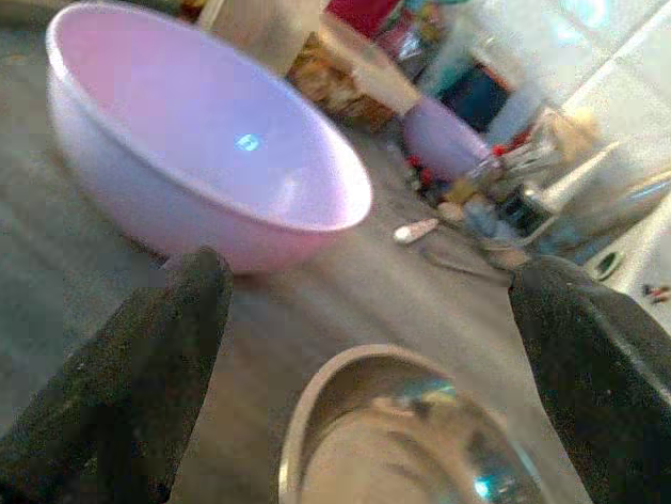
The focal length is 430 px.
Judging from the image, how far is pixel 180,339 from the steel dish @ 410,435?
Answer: 150 mm.
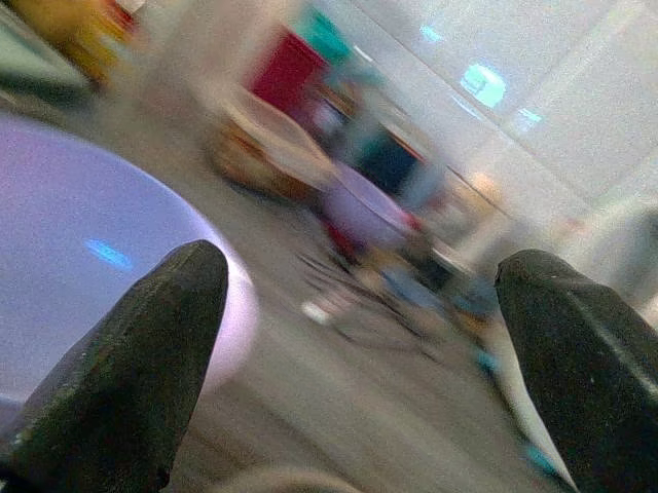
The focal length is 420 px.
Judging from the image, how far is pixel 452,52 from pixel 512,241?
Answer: 309 mm.
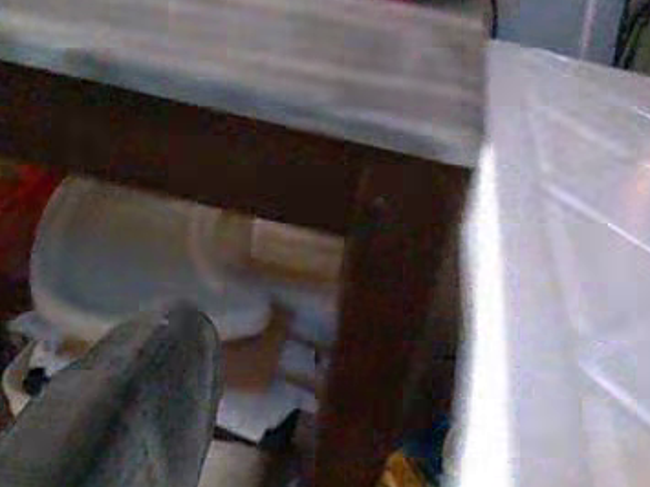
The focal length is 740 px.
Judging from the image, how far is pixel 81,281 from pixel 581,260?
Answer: 771 mm.
